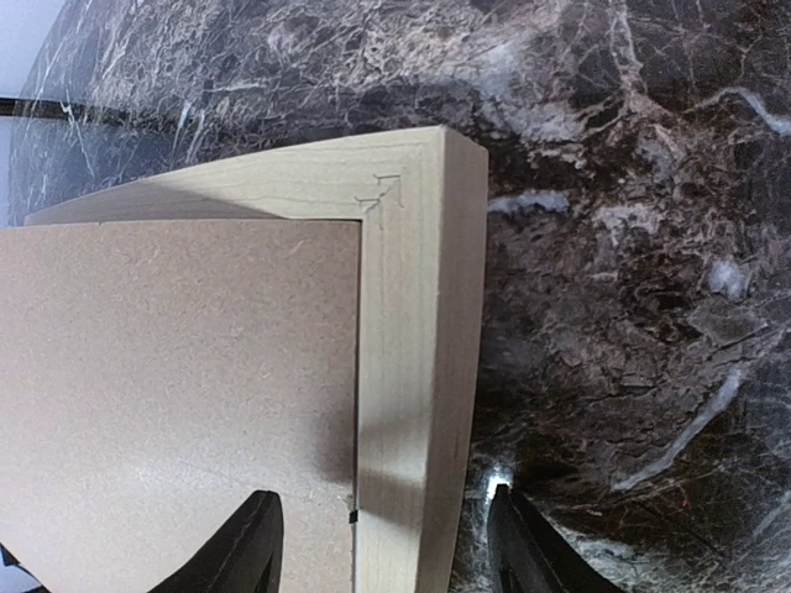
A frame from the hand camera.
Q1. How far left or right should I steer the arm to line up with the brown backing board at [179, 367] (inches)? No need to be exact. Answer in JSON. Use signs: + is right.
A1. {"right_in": -2}

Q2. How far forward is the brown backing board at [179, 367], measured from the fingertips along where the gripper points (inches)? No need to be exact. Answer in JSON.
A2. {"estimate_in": 1}

